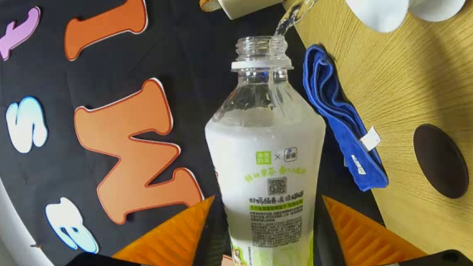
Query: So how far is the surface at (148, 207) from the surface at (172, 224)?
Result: 504 mm.
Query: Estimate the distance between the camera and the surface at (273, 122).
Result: 103 mm.
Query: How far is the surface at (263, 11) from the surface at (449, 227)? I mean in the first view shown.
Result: 634 mm.
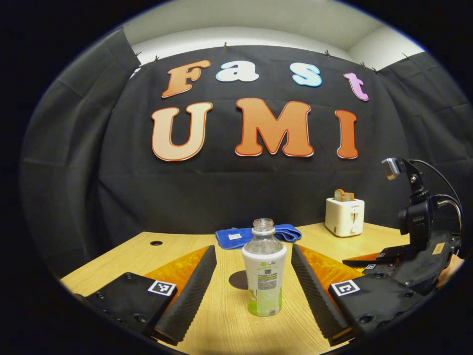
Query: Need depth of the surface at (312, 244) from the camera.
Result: 442 mm.
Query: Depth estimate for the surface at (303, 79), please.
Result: 619 mm.
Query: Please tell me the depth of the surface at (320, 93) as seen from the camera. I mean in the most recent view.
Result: 604 mm.
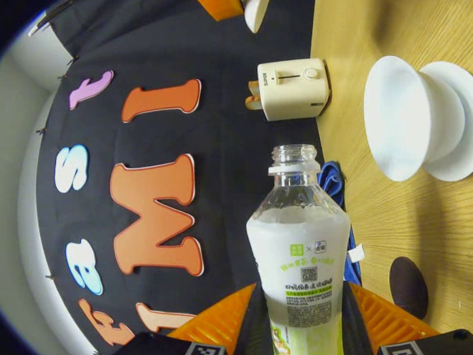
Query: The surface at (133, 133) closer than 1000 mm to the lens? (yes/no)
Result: Yes.
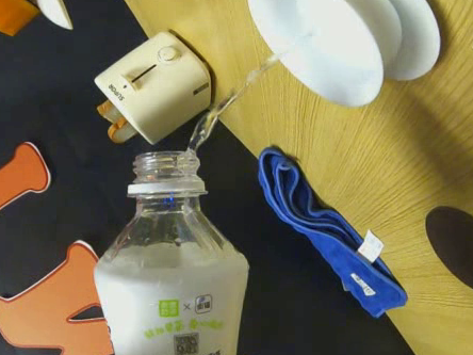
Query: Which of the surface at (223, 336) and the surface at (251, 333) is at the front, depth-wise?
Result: The surface at (223, 336).
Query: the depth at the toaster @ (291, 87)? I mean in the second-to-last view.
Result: 413 mm.
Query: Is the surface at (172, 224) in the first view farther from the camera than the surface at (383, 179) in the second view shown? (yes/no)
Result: No.
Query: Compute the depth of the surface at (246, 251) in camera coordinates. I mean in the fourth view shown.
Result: 545 mm.
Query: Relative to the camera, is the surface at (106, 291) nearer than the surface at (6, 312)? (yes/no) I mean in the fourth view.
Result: Yes.
